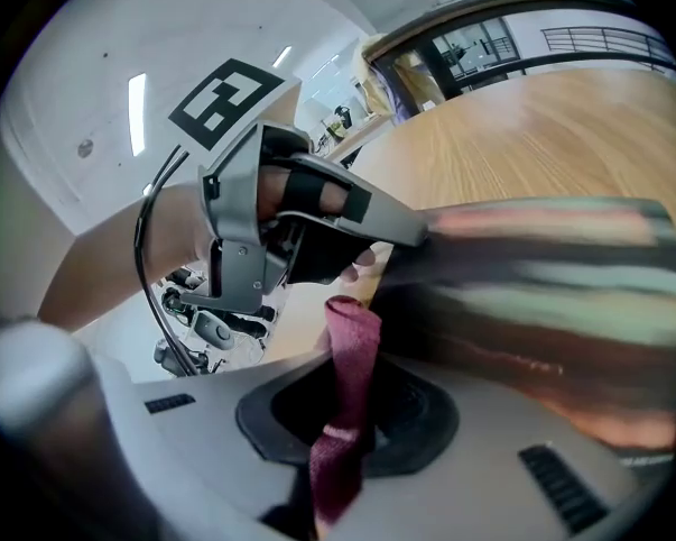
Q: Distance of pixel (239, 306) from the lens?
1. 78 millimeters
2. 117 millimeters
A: 2. 117 millimeters
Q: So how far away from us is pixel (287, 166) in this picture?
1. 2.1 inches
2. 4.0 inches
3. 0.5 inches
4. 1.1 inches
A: 2. 4.0 inches
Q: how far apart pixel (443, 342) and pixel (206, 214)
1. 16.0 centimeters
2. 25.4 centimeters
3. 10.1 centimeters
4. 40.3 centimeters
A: 1. 16.0 centimeters
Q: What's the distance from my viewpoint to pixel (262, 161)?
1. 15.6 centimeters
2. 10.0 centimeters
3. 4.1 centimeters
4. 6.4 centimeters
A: 2. 10.0 centimeters
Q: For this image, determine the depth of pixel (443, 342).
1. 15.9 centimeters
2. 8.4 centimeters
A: 2. 8.4 centimeters
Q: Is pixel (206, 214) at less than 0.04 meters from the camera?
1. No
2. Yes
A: 1. No
